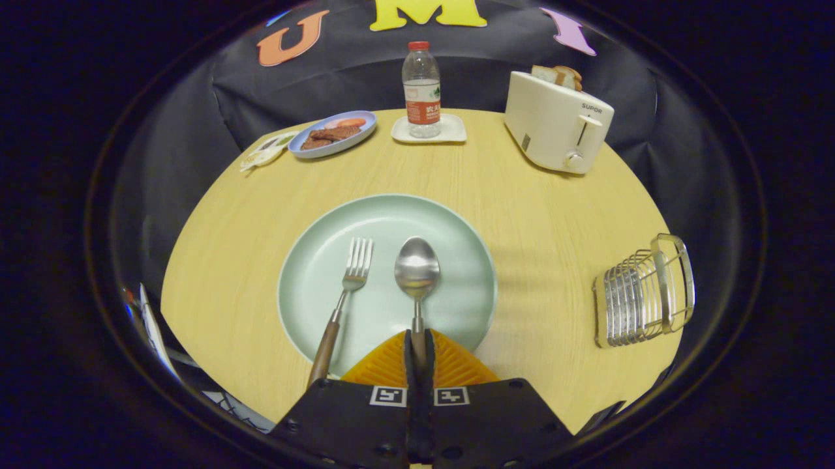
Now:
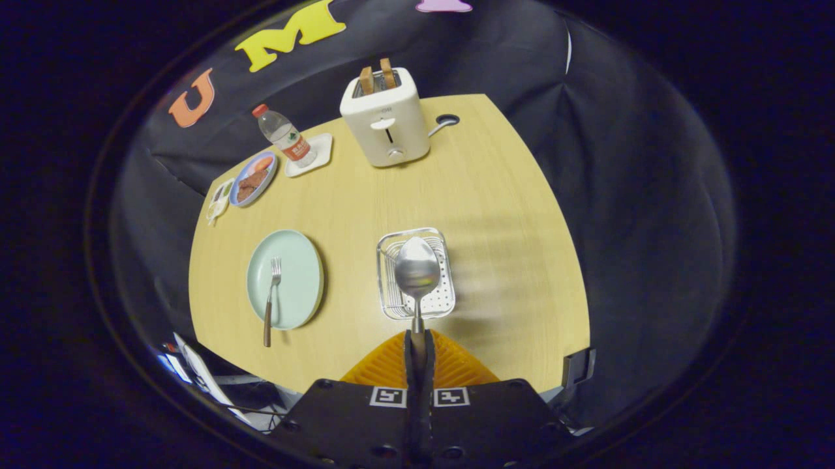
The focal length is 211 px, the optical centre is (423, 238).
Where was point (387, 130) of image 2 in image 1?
[585, 130]
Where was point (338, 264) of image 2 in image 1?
[507, 277]
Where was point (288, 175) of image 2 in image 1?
[396, 139]
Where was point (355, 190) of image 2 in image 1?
[517, 183]
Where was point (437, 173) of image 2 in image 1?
[598, 195]
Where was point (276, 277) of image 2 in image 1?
[356, 278]
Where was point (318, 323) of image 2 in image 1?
hidden
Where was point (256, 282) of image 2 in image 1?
[299, 275]
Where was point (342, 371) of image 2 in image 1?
hidden
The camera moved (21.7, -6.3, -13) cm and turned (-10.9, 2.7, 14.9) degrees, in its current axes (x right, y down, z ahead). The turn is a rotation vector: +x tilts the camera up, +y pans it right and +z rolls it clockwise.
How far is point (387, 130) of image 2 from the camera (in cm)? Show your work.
Same point in image 1: (585, 130)
Lens distortion: too large to triangulate
Depth by eye ≈ 28.9 cm
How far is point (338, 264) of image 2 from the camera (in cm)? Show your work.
Same point in image 1: (507, 277)
Lens distortion: too large to triangulate
Depth by eye ≈ 32.6 cm
